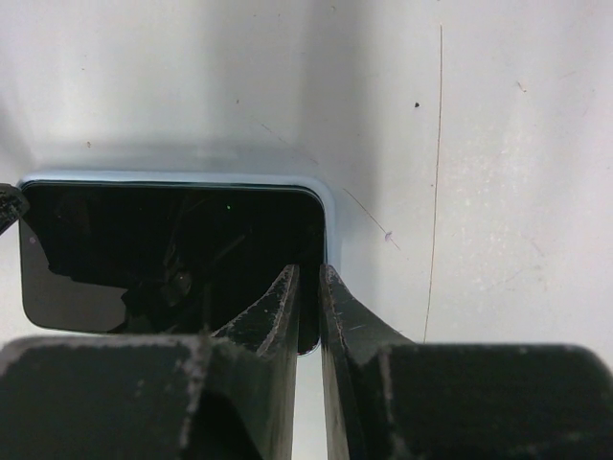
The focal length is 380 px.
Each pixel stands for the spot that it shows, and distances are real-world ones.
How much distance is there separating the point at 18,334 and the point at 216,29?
7.95 inches

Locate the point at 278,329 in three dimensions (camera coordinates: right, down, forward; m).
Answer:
(-0.007, 0.023, 0.085)

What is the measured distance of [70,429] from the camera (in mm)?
30

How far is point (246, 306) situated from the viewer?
0.165 m

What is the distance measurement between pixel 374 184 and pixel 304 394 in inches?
4.32

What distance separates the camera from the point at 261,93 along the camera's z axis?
0.504 ft

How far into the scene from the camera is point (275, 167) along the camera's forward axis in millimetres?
160

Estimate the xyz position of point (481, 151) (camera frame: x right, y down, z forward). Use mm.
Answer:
(66, -28, 142)

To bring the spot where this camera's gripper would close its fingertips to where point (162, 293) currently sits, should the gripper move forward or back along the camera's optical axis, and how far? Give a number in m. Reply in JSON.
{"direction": "forward", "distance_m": 0.023}

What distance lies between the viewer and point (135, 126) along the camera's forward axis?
0.552ft

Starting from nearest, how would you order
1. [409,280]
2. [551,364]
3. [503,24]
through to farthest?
[551,364] → [503,24] → [409,280]

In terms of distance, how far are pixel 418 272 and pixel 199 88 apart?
4.74 inches

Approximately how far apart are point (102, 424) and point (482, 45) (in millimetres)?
153

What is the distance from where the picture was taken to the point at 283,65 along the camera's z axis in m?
0.149

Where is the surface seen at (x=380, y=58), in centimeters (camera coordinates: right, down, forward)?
(2.8, -6.3, 14.2)

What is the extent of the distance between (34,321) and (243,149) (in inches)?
5.58

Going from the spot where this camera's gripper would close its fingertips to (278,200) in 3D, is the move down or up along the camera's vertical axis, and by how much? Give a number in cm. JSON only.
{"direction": "up", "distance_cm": 2.7}

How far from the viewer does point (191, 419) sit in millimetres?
33

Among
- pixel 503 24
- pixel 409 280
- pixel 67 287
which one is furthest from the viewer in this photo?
pixel 67 287

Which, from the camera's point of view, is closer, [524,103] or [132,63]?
[524,103]

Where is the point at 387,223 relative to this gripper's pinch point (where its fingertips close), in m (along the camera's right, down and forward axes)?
(0.035, -0.018, 0.007)

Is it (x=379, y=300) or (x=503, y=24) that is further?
(x=379, y=300)

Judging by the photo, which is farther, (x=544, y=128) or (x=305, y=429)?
(x=305, y=429)

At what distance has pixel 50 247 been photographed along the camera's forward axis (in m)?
0.178

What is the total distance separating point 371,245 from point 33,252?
0.526ft

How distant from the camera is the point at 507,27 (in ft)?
0.429

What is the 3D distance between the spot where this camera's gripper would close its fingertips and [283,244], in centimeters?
1.4
